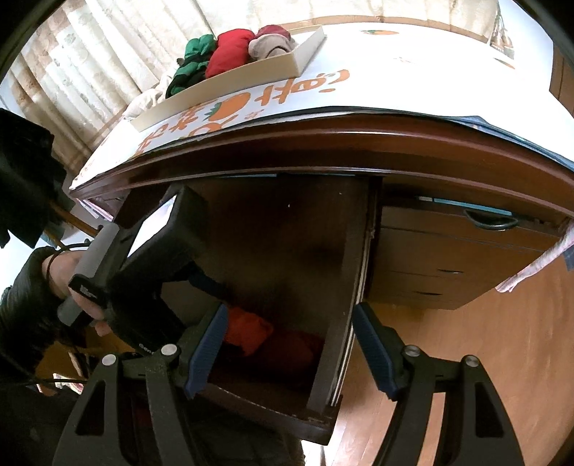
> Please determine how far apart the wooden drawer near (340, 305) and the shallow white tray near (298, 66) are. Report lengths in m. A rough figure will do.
Just about 0.23m.
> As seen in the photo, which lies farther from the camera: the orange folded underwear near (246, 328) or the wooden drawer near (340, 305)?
the orange folded underwear
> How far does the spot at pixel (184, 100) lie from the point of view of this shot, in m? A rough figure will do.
About 0.24m.
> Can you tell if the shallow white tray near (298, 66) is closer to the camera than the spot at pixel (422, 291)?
Yep.
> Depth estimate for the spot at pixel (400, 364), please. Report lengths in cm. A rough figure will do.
Somewhere near 6cm.
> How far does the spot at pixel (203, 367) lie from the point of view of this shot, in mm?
73mm, roughly.
